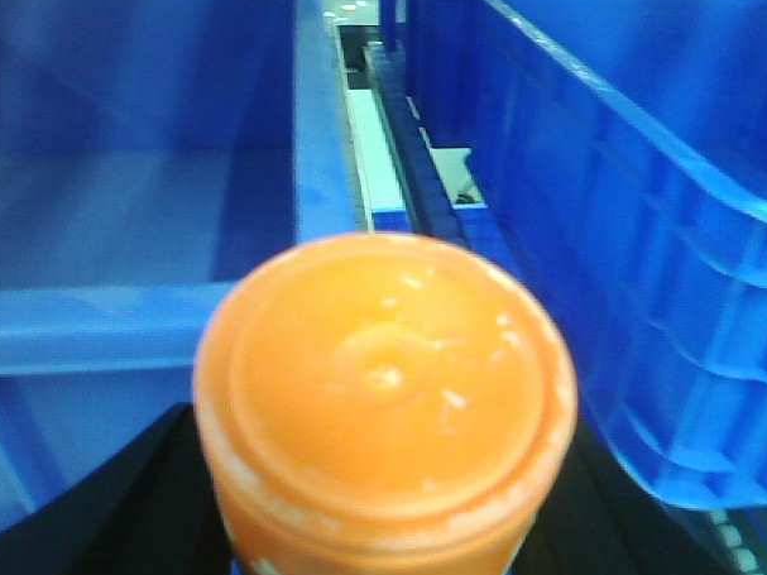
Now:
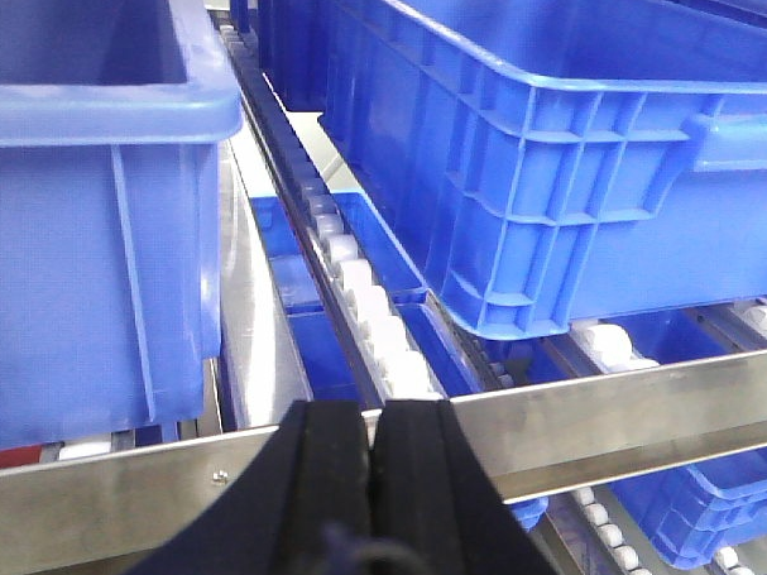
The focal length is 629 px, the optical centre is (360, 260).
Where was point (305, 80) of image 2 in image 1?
[452, 114]
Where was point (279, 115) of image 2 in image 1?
[423, 153]
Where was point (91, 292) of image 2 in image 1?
hidden
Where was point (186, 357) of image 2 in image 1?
hidden
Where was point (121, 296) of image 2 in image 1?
hidden
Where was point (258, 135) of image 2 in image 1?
[399, 178]
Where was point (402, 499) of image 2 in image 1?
on the gripper
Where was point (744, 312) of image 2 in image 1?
out of view
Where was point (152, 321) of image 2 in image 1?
hidden
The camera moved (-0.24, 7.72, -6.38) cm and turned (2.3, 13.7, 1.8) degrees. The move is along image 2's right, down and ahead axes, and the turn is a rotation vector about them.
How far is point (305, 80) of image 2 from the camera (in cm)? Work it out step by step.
Same point in image 1: (452, 114)
Lens distortion: small
With the camera's turn undone = (452, 114) rotated by (-2.3, -13.7, -1.8) degrees = (296, 141)
Disparity in y = 141 − 80 = 61 px
Pixels from centre = 141 − 260 = -119 px
Depth = (focal length × move down − pixels from centre × move ahead) / disparity = (629 × 7.72 − (-119) × (-6.38)) / 61 = (4855.88 − 759.22) / 61 = 4096.66 / 61 = 67.2 cm
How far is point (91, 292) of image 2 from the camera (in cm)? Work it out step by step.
Same point in image 1: hidden, so can't triangulate
Estimated depth ≈ 25.2 cm
